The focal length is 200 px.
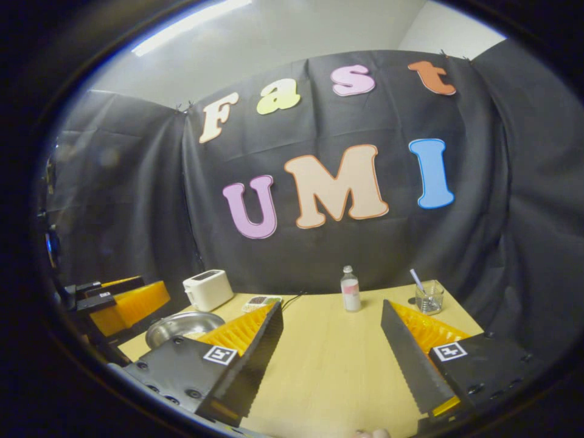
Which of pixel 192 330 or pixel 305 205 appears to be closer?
pixel 192 330

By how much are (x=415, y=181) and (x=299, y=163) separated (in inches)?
18.24

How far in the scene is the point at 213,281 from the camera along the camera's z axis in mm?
796

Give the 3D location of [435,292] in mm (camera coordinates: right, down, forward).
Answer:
(411, 251, 423)

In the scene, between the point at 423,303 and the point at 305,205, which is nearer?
the point at 423,303

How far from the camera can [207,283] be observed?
2.493 feet

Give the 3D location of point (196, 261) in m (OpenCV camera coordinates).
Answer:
(-0.569, 0.270, 1.021)

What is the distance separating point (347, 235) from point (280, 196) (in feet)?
1.079

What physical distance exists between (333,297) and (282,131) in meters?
0.832

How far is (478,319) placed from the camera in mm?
518

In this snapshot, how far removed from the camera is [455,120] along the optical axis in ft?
1.619

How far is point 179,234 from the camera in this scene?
0.954m

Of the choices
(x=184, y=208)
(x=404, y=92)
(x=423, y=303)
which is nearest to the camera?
(x=423, y=303)

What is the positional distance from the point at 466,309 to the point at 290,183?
3.572ft

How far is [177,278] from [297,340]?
2.364 ft

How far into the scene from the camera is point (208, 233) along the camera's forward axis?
100.5 cm

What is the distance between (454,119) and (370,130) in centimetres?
39.0

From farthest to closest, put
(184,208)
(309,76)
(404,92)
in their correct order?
1. (184,208)
2. (309,76)
3. (404,92)

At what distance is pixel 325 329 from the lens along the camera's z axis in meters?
0.530

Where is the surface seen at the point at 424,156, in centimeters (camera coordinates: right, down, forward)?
(48.7, -28.1, 58.1)

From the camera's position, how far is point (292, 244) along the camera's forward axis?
833mm

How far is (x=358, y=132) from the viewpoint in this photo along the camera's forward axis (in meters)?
0.668

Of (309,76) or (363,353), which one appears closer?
(363,353)
